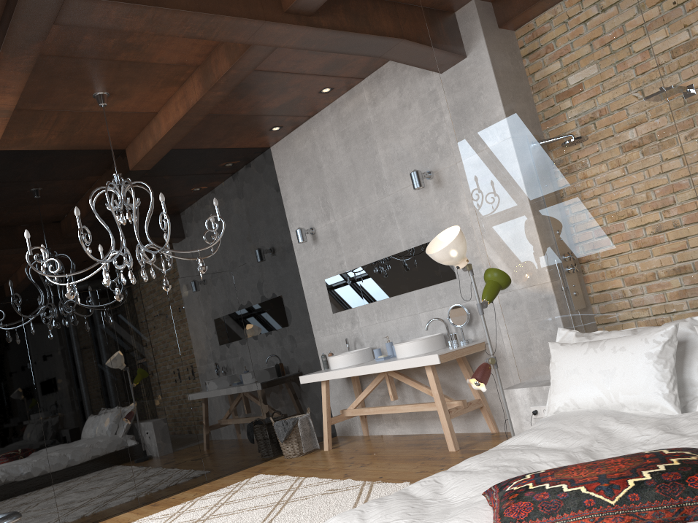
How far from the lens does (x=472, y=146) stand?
4420mm

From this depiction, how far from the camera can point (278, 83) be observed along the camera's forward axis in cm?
573

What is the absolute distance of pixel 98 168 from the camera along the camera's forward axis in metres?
6.22

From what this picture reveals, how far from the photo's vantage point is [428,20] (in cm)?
459

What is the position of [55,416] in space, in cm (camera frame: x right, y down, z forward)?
(-251, 133, 550)

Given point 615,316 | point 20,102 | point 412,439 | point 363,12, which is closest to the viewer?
point 615,316

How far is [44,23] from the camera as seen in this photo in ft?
11.3

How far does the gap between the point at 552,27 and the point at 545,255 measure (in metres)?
1.37

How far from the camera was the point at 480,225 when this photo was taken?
4.44m

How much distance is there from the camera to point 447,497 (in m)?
2.53

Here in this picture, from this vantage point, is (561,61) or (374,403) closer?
(561,61)

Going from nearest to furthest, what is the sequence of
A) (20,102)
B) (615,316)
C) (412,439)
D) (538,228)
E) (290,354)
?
(615,316) < (538,228) < (20,102) < (412,439) < (290,354)

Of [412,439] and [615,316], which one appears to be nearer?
[615,316]

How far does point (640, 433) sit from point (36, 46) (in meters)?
3.69

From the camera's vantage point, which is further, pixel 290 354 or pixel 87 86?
pixel 290 354

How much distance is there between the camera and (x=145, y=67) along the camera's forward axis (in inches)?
191

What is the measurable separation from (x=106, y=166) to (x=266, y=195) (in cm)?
177

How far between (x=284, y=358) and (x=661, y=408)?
4.55m

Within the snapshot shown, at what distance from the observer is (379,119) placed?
602 centimetres

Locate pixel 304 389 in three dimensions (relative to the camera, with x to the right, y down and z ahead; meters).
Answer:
(-0.48, 1.40, 7.03)

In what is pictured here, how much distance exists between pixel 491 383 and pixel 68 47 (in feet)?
13.2

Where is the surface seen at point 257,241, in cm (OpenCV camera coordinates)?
(-101, -22, 710)

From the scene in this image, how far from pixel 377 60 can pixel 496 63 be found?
1.80 metres
